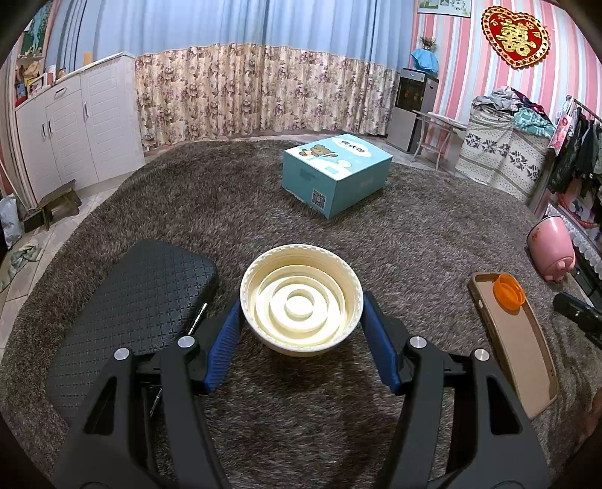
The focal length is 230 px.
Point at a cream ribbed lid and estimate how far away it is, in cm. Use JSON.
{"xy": [301, 307], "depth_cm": 10.9}
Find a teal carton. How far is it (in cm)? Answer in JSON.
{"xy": [336, 173], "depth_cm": 19.8}
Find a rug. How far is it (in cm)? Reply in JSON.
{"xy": [225, 210], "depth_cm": 21.3}
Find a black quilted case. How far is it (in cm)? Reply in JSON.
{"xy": [131, 301], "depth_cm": 11.6}
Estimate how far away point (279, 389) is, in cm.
10.2
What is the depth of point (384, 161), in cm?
23.8
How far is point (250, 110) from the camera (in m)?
1.914
